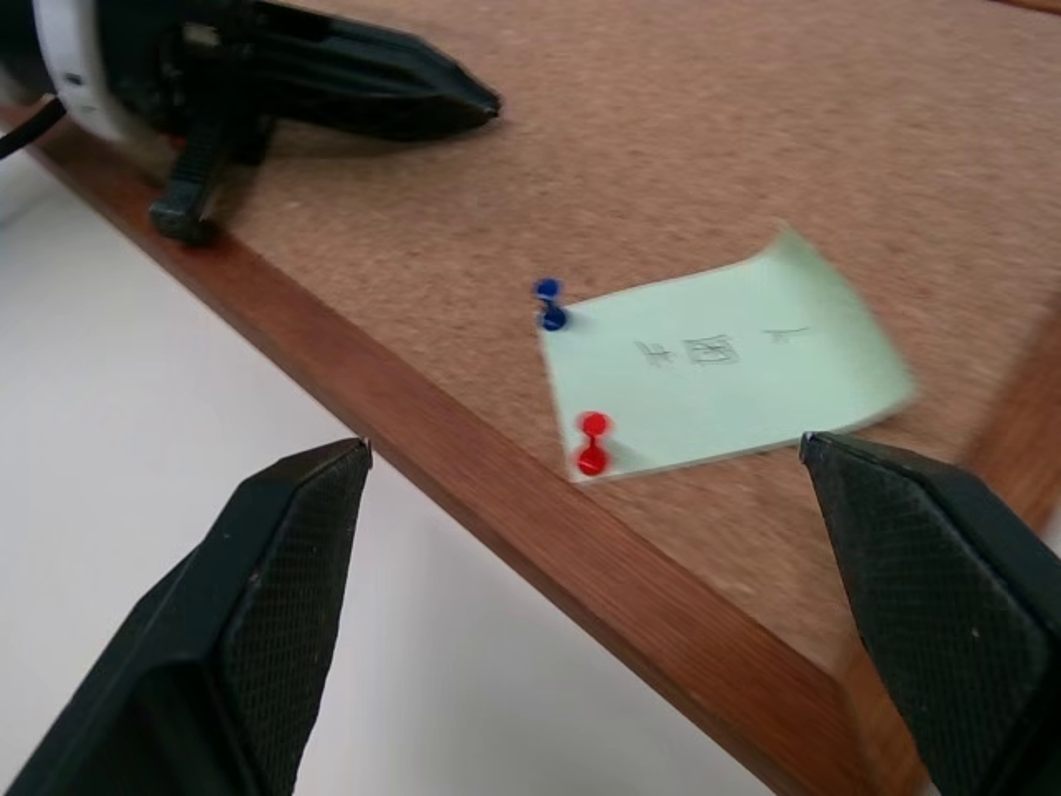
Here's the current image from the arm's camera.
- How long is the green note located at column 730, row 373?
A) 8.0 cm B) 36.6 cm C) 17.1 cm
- A
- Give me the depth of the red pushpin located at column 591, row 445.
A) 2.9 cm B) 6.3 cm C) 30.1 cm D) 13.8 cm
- D
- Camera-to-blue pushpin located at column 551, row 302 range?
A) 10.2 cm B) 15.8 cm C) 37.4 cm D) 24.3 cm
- B
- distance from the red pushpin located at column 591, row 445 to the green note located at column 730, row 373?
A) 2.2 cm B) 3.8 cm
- B
